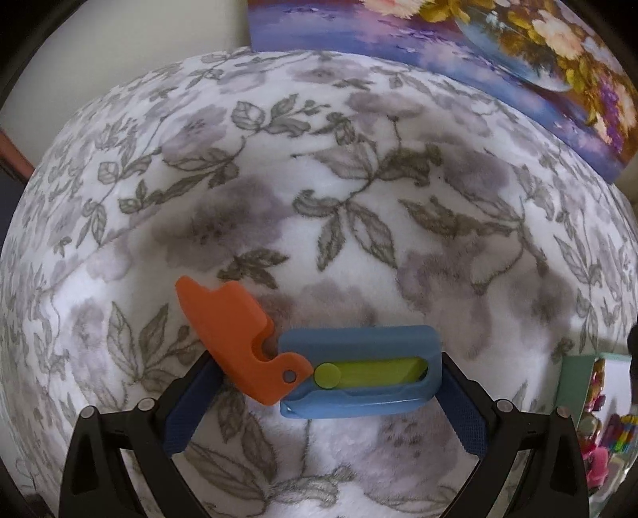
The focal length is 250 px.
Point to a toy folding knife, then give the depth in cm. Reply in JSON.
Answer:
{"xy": [350, 374], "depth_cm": 8.9}

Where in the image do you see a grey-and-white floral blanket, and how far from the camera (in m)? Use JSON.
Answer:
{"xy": [359, 159], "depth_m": 0.123}

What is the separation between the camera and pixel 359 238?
0.124 m

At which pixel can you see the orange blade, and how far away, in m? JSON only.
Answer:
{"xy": [235, 334], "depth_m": 0.092}

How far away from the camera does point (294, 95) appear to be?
0.158 m

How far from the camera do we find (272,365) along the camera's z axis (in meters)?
0.089

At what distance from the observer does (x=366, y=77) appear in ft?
0.546

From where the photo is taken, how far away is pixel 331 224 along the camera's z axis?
0.412 feet

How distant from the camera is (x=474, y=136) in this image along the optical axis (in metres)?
0.148

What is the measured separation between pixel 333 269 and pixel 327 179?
2.02 inches

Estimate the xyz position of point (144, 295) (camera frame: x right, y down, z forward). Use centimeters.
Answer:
(-10.4, 0.8, 11.6)

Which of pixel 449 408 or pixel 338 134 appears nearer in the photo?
pixel 449 408

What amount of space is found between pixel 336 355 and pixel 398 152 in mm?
116

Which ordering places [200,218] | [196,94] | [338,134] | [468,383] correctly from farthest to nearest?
[196,94] → [338,134] → [200,218] → [468,383]

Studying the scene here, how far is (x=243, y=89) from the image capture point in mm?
163

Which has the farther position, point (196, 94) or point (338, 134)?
point (196, 94)

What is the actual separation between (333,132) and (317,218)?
0.232ft

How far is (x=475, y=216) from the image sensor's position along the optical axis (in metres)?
0.129

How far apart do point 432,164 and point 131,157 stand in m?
0.242

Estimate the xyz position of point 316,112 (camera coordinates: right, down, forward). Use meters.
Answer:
(-0.005, -0.124, 0.151)
